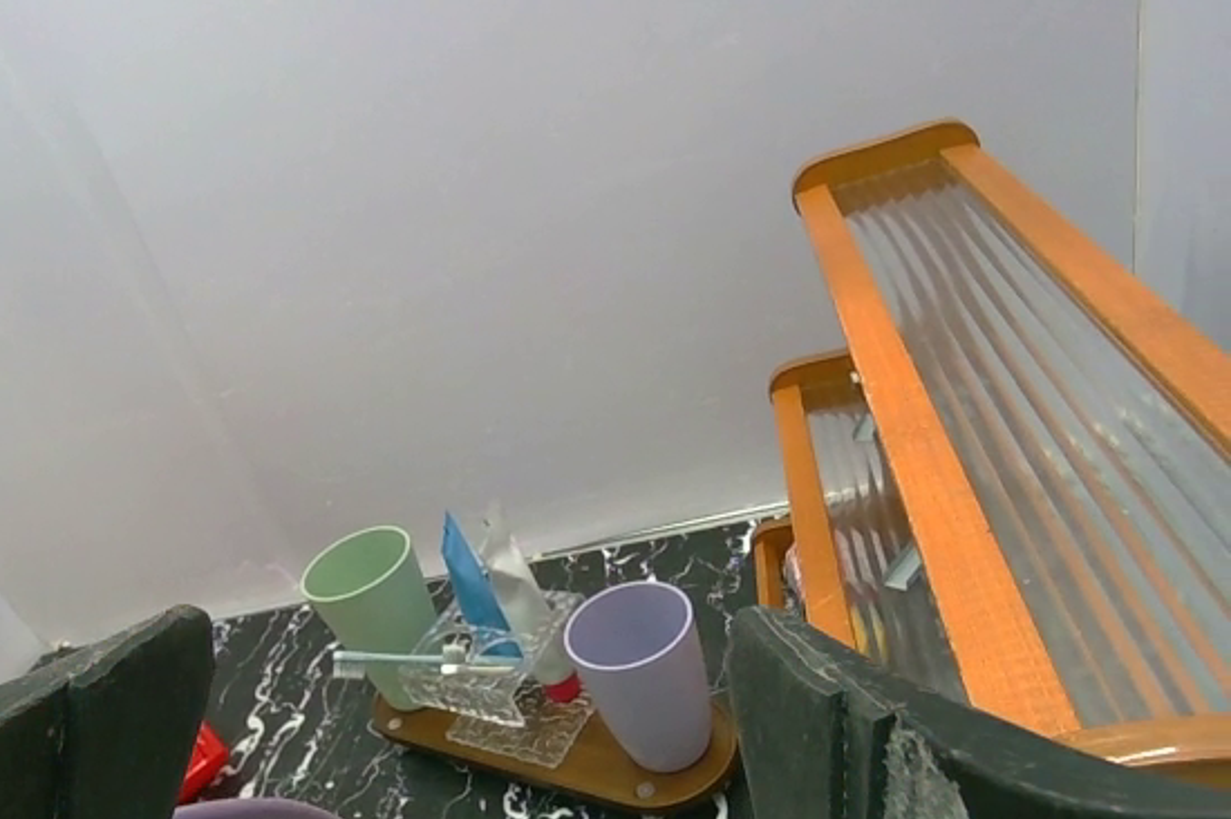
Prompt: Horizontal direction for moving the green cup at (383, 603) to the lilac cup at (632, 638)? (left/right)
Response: Right.

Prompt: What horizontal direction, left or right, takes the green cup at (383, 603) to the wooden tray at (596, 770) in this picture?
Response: Right.

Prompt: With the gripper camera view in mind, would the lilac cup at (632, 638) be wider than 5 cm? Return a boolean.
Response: True

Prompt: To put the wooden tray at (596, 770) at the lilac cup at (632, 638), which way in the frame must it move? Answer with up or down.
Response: Up.

